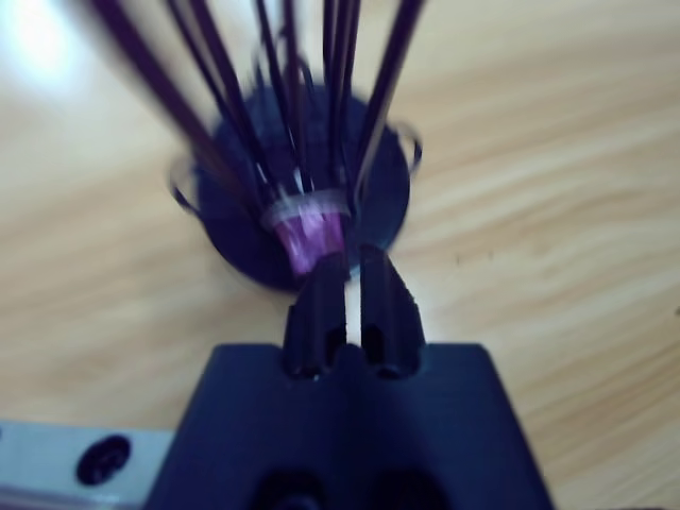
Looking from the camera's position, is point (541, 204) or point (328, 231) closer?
point (328, 231)

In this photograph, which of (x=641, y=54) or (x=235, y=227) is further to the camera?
(x=641, y=54)

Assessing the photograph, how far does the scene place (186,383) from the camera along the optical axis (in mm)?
161

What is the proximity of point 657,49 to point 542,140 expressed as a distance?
0.12 meters

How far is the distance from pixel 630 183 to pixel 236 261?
236 mm

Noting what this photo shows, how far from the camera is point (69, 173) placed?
16.1cm

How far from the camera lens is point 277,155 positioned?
0.532 feet

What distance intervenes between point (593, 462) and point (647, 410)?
0.151 feet

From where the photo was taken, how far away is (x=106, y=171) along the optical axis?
163 mm

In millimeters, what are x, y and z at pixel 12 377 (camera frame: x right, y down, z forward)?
(-171, 55, 153)

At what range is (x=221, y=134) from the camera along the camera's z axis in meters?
0.16

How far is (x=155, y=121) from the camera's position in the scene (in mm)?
166

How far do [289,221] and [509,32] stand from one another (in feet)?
0.60

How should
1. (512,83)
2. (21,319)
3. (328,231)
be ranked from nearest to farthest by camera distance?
(328,231), (21,319), (512,83)

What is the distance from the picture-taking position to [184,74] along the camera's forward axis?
0.17 m

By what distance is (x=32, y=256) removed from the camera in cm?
15.7

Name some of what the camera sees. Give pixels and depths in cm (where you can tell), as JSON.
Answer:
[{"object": "small purple capsule", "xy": [309, 233], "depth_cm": 13.0}, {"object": "dark wire holder", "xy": [309, 191]}]

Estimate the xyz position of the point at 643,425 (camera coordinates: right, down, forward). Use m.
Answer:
(0.173, 0.092, 0.180)
